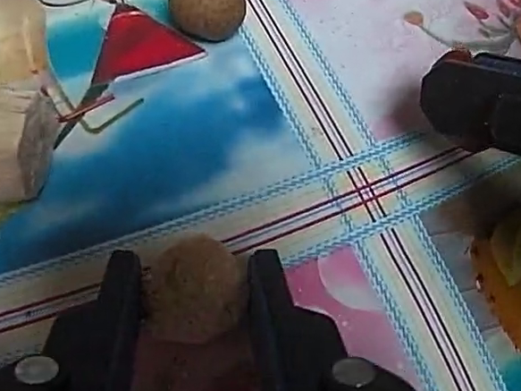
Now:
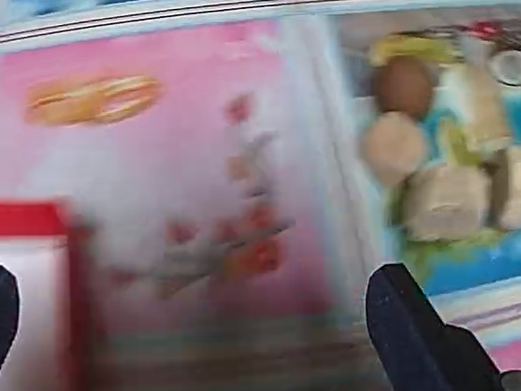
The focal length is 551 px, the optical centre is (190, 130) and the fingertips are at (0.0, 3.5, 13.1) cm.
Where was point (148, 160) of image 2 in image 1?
out of view
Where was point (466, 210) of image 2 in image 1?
out of view
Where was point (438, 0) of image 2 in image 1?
out of view
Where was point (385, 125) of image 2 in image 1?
out of view
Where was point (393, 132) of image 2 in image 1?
out of view
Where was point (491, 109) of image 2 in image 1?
[21, 43]
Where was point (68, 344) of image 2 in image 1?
out of view
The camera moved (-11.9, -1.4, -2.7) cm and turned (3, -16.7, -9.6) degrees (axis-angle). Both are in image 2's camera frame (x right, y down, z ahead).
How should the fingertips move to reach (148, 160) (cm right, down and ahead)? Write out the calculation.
Match in image 1: out of view, so can't triangulate
Estimated depth: about 19.9 cm
Right of the camera = (x - centre x) * depth / focal length = (148 - 190) * 19.9 / 551 = -1.5 cm
Down from the camera = (y - centre y) * depth / focal length = (160 - 130) * 19.9 / 551 = 1.1 cm
Offset = (right, down, depth) - fingertips = (-1.5, 1.1, 19.9) - (0.0, 3.5, 13.1) = (-1.5, -2.4, 6.8) cm
Is that point where the fingertips would close? no
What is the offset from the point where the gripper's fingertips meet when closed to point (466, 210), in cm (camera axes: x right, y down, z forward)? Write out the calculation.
Match in image 1: out of view, so can't triangulate
Estimated depth: about 15.4 cm
Right of the camera: about 8.6 cm
Down from the camera: about 2.5 cm
Offset = (right, down, depth) - fingertips = (8.6, 2.5, 15.4) - (0.0, 3.5, 13.1) = (8.6, -1.0, 2.3) cm
Is that point where the fingertips would close? no
